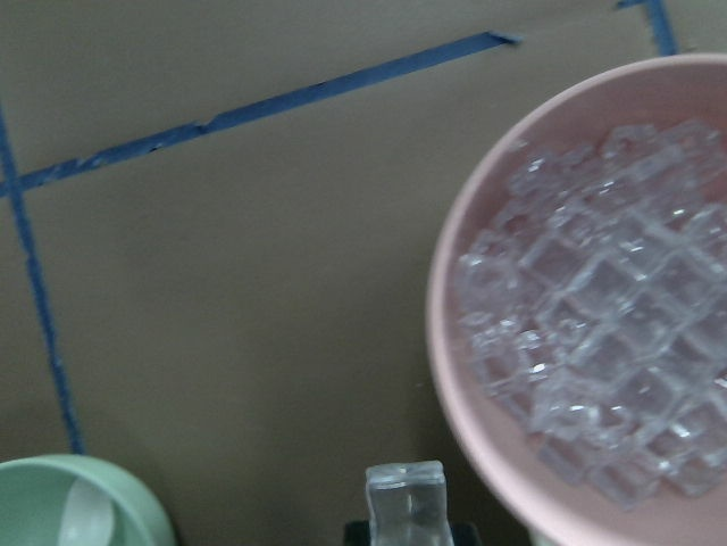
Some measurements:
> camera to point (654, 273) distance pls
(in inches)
Roughly 9.0 inches.
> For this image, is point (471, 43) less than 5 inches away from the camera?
No.
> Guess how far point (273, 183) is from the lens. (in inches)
Roughly 12.4 inches.
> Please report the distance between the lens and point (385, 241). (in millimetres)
Roughly 308 millimetres.
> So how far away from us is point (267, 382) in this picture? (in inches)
Roughly 12.4 inches.
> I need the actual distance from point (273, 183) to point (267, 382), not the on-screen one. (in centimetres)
Roughly 11.9 centimetres.
